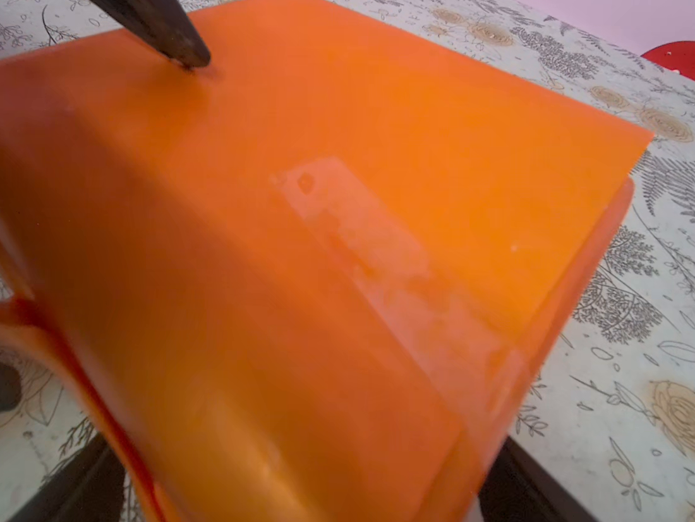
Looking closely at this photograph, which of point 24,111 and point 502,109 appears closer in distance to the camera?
point 24,111

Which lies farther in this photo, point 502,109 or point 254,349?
point 502,109

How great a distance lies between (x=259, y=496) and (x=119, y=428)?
33mm

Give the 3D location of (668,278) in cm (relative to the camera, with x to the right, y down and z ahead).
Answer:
(15.7, 0.6, 23.3)

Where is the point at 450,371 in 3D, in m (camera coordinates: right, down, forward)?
(0.016, 0.016, 0.073)

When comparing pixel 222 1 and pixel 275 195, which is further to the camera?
pixel 222 1

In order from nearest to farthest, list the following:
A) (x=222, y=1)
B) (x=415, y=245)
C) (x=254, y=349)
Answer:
1. (x=254, y=349)
2. (x=415, y=245)
3. (x=222, y=1)

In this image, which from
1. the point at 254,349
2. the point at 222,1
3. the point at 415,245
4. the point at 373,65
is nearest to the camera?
the point at 254,349

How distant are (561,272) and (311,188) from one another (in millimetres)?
53

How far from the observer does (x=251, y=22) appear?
0.469ft

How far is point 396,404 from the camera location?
2.67 inches

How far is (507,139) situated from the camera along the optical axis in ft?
0.38

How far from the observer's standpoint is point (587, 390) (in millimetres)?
182

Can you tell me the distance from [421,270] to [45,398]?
0.404 ft

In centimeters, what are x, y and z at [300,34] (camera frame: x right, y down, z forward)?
(-1.7, -7.5, 14.3)

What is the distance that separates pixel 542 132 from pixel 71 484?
13.1 cm

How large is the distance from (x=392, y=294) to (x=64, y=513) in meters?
0.07

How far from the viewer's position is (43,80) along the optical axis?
99 millimetres

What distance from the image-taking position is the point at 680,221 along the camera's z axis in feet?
0.87

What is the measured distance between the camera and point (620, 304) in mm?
214

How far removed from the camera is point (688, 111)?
14.31 inches

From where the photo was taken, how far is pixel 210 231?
0.263 feet
